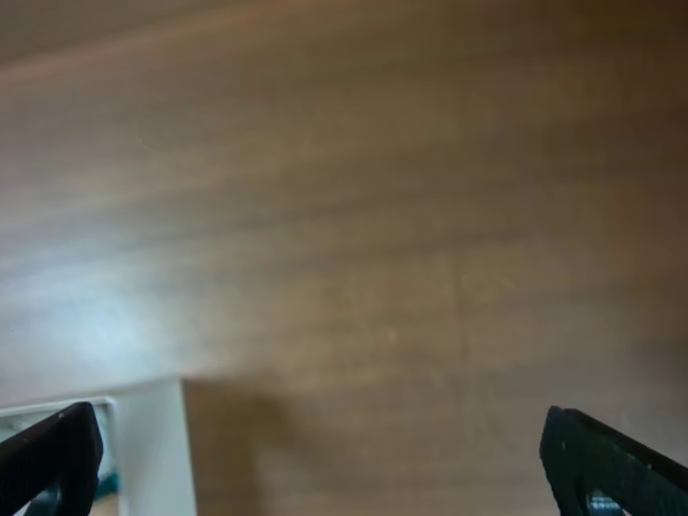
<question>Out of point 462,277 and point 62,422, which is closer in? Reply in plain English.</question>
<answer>Looking at point 462,277 and point 62,422, what sits nearer the lens is point 62,422.</answer>
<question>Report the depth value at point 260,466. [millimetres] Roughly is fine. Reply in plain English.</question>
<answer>Point 260,466 lies at roughly 399 mm from the camera.</answer>
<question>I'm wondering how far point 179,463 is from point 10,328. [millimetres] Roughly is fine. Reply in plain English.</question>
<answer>The direct distance between point 10,328 and point 179,463 works out to 214 mm.</answer>
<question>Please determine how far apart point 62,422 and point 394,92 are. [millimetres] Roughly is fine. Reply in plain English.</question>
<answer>The actual distance between point 62,422 and point 394,92 is close to 408 mm.</answer>
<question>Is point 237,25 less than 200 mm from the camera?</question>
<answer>No.</answer>
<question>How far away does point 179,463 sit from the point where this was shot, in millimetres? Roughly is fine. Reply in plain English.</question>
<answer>Point 179,463 has a depth from the camera of 404 mm.</answer>
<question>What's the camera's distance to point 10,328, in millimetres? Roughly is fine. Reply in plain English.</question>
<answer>Point 10,328 is at a depth of 440 mm.</answer>
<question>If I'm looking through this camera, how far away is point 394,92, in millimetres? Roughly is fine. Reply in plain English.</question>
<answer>From the viewpoint of this photo, point 394,92 is 432 mm away.</answer>
